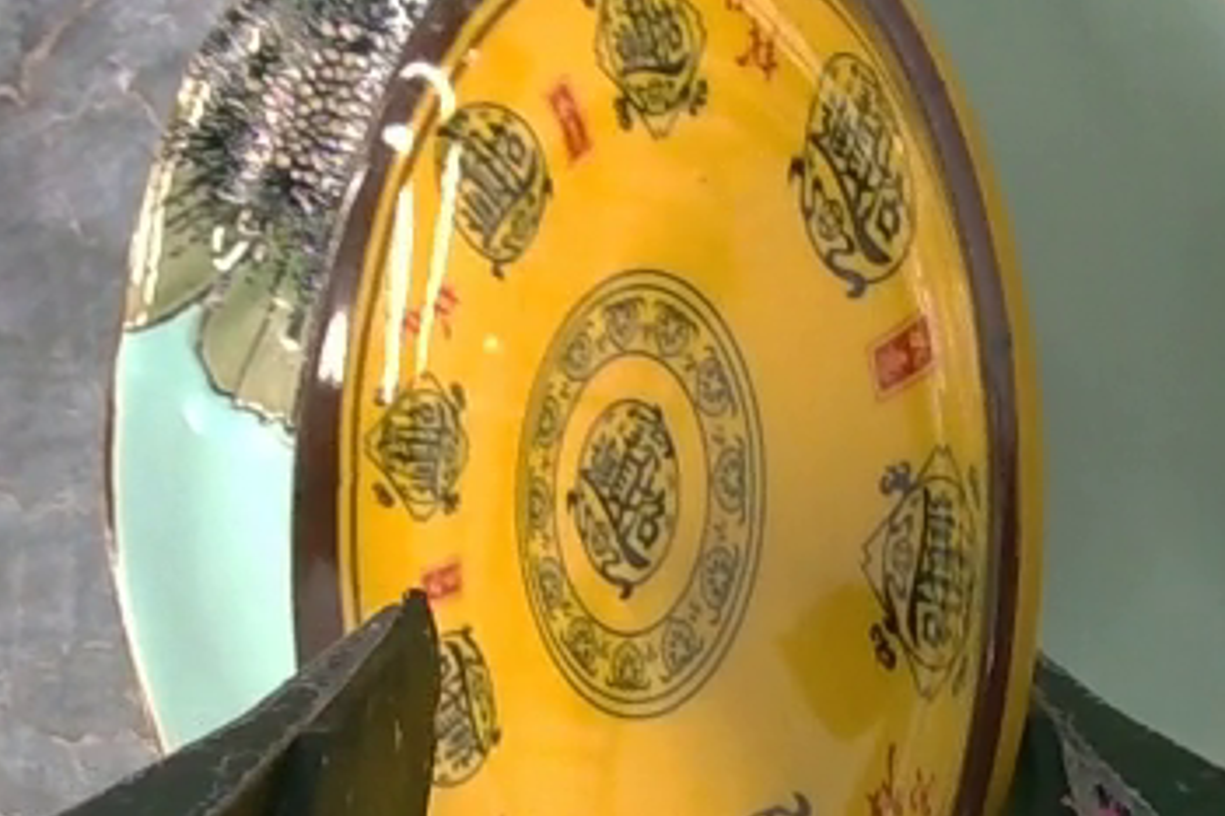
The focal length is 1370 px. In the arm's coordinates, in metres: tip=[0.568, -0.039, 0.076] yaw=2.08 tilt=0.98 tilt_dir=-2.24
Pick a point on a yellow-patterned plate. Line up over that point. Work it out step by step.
Yellow-patterned plate: pixel (673, 481)
Where the gripper would land: (748, 623)
Offset right in the picture ≈ -0.012 m
Offset up in the picture ≈ 0.017 m
Picture right, in the arm's axes = (cos(yaw), sin(yaw)) = (cos(2.08), sin(2.08)) = (-0.487, 0.873)
Picture up, in the arm's axes = (-sin(yaw), cos(yaw)) = (-0.873, -0.487)
Move = offset right × picture right + offset up × picture up = -0.012 × (-0.487, 0.873) + 0.017 × (-0.873, -0.487) = (-0.009, -0.019) m
Goal = tip + move = (0.568, -0.039) + (-0.009, -0.019) = (0.559, -0.058) m
Length of the move = √((-0.009)² + (-0.019)²) = 0.021 m
Lined up already (within 0.02 m)? 0.021 ≥ 0.02, so no
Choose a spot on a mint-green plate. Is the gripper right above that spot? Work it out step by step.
Mint-green plate: pixel (1198, 376)
Where the gripper would land: (748, 623)
Offset right in the picture ≈ 0.049 m
Offset up in the picture ≈ 0.029 m
Picture right, in the arm's axes = (cos(yaw), sin(yaw)) = (cos(2.08), sin(2.08)) = (-0.487, 0.873)
Picture up, in the arm's axes = (-sin(yaw), cos(yaw)) = (-0.873, -0.487)
Move = offset right × picture right + offset up × picture up = 0.049 × (-0.487, 0.873) + 0.029 × (-0.873, -0.487) = (-0.049, 0.029) m
Goal = tip + move = (0.568, -0.039) + (-0.049, 0.029) = (0.519, -0.010) m
Length of the move = √((-0.049)² + 0.029²) = 0.057 m
Lined up (within 0.02 m)? 0.057 ≥ 0.02, so no
